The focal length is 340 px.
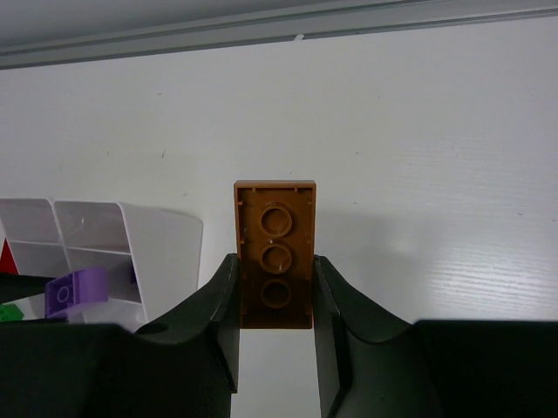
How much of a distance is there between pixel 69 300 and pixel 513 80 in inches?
17.94

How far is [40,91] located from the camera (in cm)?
59.1

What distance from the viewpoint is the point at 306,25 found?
0.430m

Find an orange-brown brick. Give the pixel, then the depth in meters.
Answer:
(275, 252), 0.134 meters

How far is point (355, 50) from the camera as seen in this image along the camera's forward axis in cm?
39.1

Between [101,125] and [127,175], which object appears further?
[101,125]

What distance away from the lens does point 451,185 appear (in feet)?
1.104

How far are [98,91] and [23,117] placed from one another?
17.9 cm

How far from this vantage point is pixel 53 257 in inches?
17.52

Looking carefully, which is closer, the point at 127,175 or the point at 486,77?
the point at 486,77

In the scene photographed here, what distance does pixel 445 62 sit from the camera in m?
0.354

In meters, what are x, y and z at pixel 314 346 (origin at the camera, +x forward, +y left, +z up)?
(0.053, -0.004, -0.021)

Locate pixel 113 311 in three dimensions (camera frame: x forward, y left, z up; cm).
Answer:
(42.3, 21.3, -12.2)

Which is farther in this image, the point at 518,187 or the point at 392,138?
the point at 392,138

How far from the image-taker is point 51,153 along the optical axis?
0.559 meters

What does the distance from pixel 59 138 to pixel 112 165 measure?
134 mm

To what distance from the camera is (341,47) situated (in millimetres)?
398

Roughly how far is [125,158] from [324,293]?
480mm
